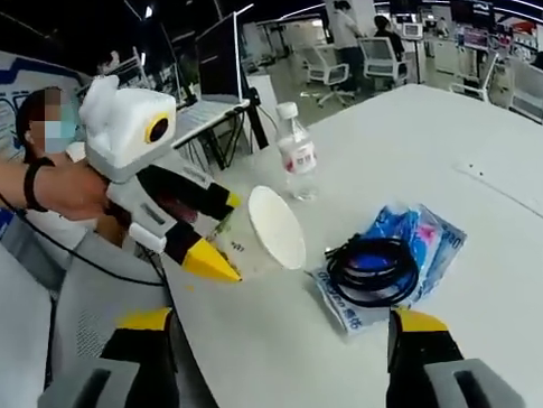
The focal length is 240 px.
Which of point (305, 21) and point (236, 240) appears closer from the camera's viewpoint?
point (236, 240)

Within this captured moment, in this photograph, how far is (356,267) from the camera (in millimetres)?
279

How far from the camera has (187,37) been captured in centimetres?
389.0

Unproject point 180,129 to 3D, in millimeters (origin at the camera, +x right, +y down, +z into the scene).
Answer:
(-236, -194, 562)

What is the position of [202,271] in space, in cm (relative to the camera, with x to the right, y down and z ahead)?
(-5.5, 5.3, 17.6)

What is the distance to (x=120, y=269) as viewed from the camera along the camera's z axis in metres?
0.309

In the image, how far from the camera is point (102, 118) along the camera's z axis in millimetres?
133

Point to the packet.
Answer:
[413,247]

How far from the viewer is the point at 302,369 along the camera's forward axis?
0.702 ft

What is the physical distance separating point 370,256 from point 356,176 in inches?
8.22

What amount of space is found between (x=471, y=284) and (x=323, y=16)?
581.0cm

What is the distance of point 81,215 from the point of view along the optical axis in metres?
0.184

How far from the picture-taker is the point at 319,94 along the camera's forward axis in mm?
3429

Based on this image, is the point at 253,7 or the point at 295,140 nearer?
the point at 295,140

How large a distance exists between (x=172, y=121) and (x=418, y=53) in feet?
13.068

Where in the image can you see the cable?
(374, 268)

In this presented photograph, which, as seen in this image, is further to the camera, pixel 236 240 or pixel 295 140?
pixel 295 140

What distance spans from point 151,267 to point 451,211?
0.531m

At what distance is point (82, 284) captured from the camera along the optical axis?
228 mm
